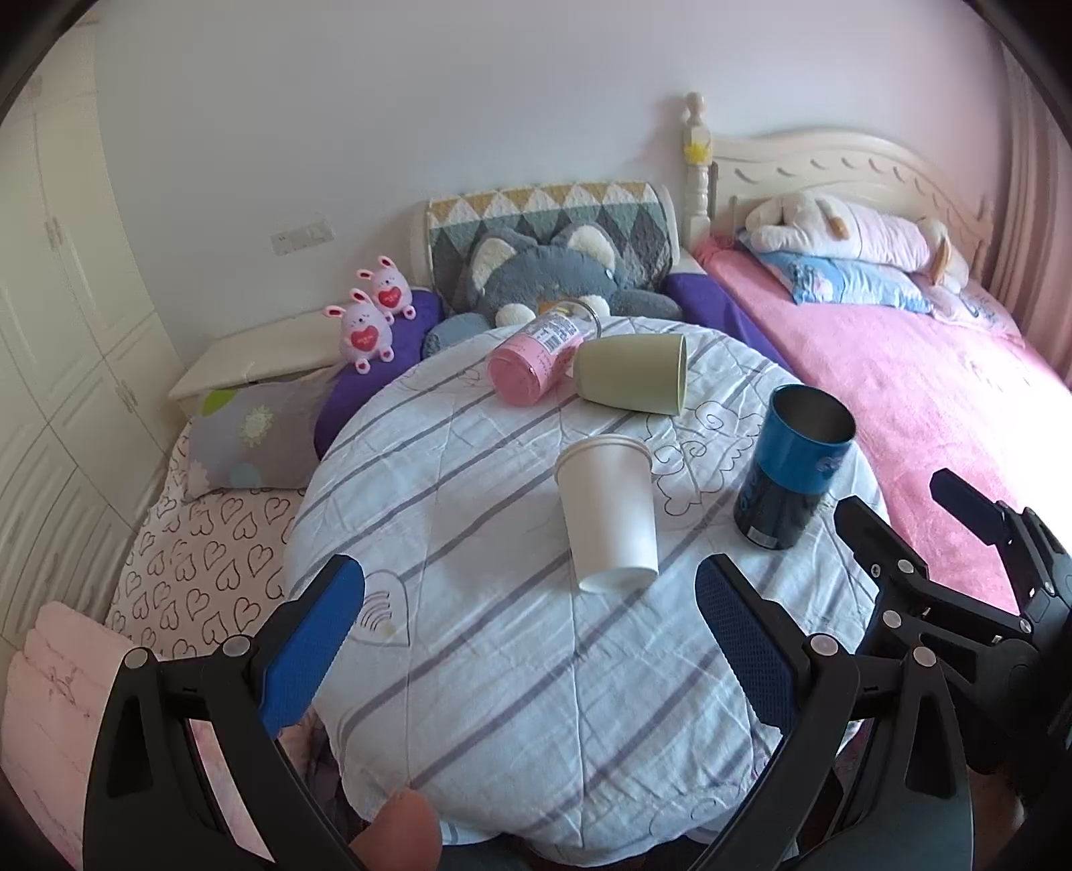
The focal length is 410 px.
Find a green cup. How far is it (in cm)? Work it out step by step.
Pixel: (638, 370)
Endpoints: (629, 334), (629, 409)
Size in pixels = 409 - 334 = 75 px
True size ≈ 7.1 cm
Distance = focal length · true size / size in pixels = 410 · 7.1 / 75 = 38.8 cm
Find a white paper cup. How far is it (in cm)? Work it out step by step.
Pixel: (604, 473)
Endpoints: (565, 516), (653, 510)
Size in pixels = √((653 - 565)² + (516 - 510)²) = 88 px
True size ≈ 6.0 cm
Distance = focal length · true size / size in pixels = 410 · 6.0 / 88 = 28.0 cm
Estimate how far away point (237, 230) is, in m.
1.134
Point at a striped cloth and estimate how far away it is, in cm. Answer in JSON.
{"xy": [589, 727], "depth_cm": 20.2}
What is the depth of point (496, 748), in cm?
19.8
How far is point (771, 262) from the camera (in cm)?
94.6
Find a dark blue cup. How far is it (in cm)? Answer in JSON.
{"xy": [787, 433], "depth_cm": 21.6}
